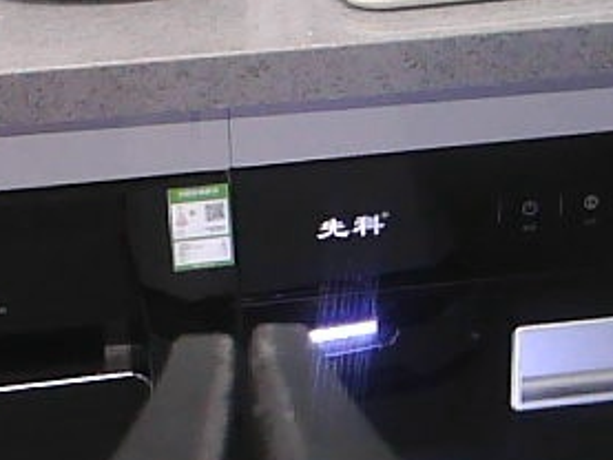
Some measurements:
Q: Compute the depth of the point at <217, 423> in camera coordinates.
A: 9.6 centimeters.
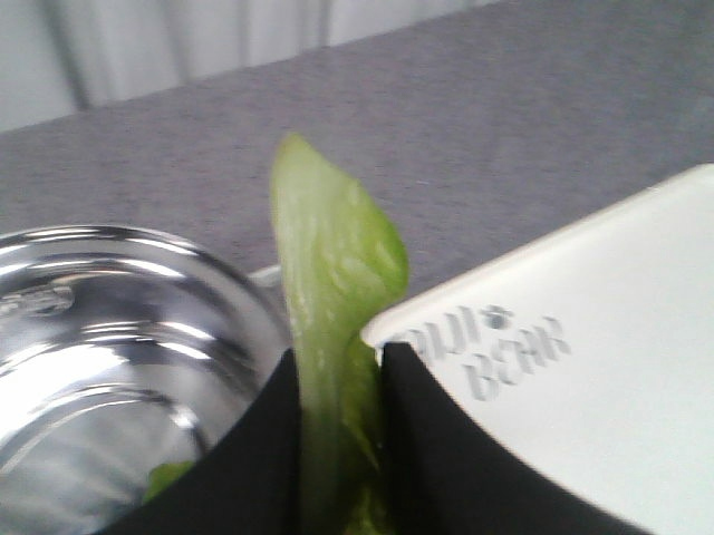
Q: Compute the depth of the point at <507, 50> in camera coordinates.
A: 59.2 centimeters.
